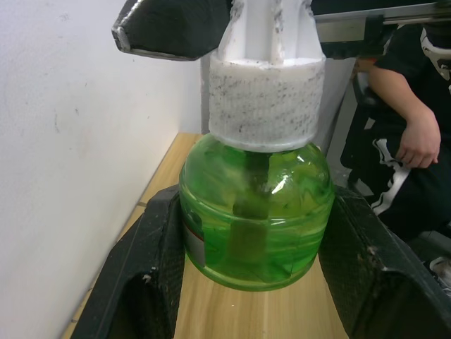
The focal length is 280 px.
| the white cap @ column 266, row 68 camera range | 5.5 centimetres |
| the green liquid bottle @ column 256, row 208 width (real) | 3.7 centimetres |
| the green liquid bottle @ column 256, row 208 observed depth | 6.4 centimetres |
